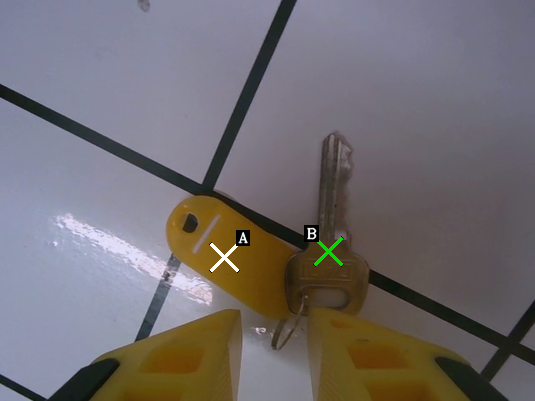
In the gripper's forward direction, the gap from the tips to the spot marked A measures 1.4 cm.
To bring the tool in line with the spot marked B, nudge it right.
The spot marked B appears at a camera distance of 9.5 cm.
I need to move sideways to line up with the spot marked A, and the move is 1.5 cm left.
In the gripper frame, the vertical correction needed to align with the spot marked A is 1.4 cm up.
